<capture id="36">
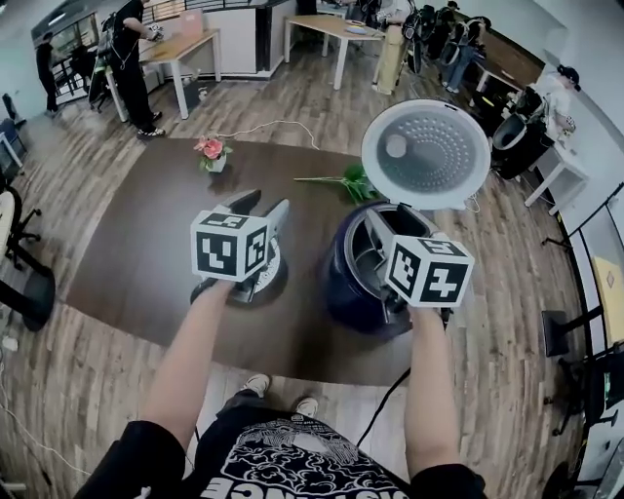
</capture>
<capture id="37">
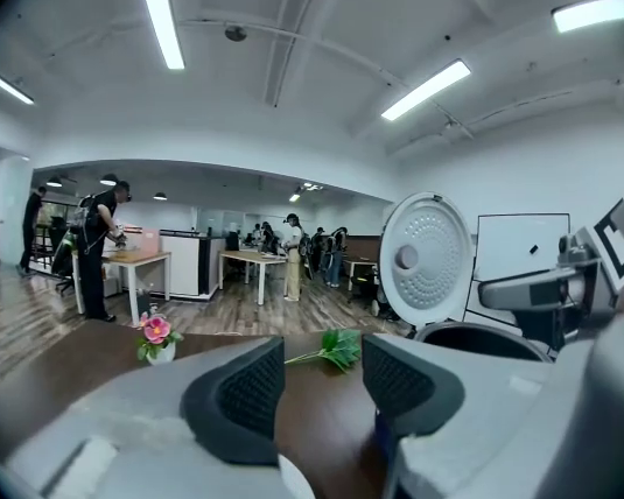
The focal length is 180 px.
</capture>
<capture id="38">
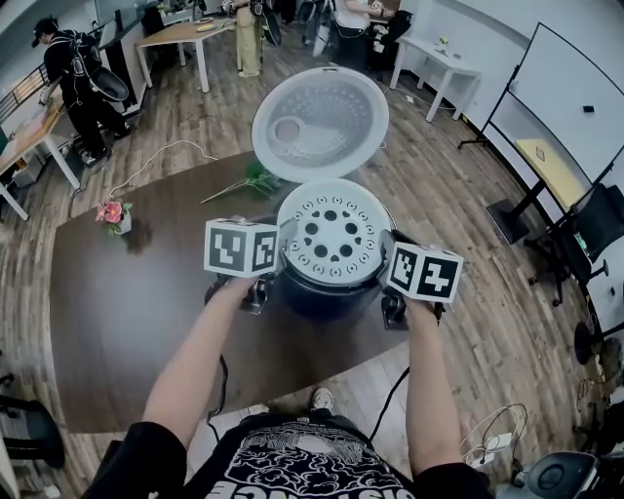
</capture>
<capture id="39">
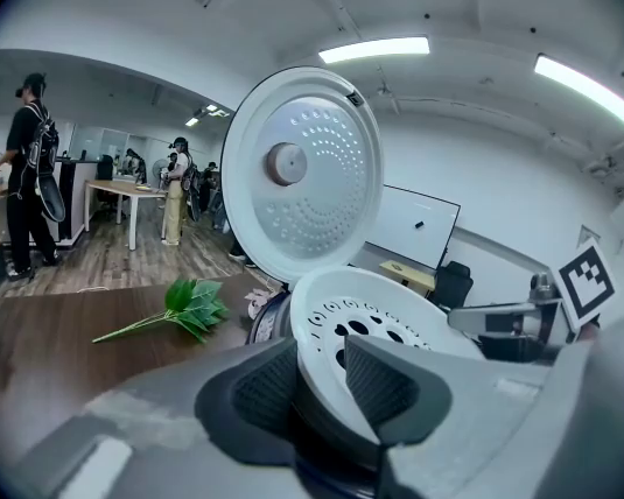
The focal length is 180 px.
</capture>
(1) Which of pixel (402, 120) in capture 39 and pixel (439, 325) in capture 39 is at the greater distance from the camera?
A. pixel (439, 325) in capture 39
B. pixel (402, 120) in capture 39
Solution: B
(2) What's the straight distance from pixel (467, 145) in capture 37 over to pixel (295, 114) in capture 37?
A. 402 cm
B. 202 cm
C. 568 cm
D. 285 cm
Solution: D
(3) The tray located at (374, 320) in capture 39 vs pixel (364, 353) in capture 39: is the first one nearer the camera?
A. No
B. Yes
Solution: A
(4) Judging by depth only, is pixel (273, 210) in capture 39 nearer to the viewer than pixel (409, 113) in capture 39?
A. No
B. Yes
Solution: B
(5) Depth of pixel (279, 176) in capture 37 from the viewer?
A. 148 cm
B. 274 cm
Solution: B
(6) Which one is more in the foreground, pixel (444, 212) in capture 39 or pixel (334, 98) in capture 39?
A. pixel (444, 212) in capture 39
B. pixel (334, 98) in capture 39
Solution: B
